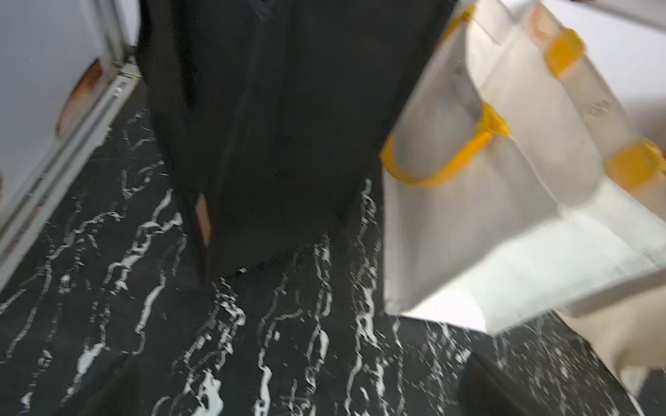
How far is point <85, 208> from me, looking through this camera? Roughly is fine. Around 15 in
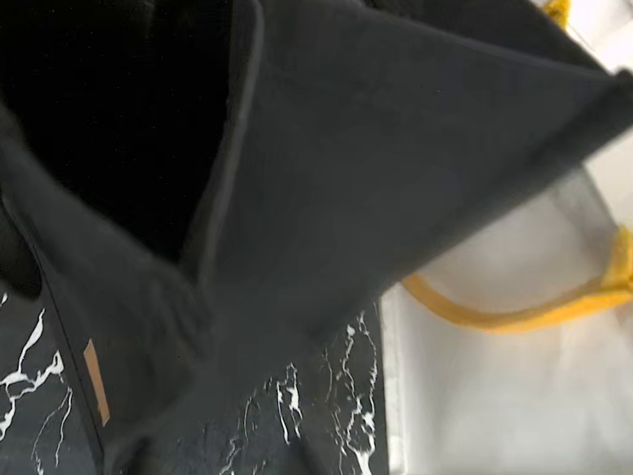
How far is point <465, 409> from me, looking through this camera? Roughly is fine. Around 12 in
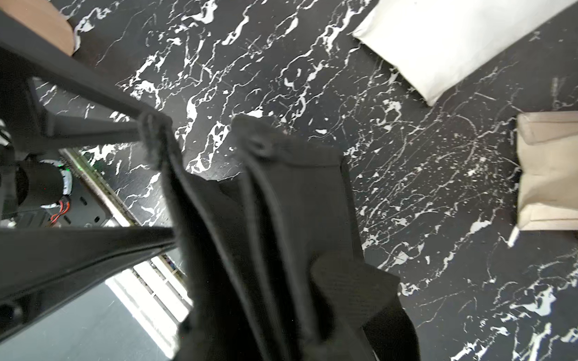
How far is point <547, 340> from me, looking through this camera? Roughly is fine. Around 13 in
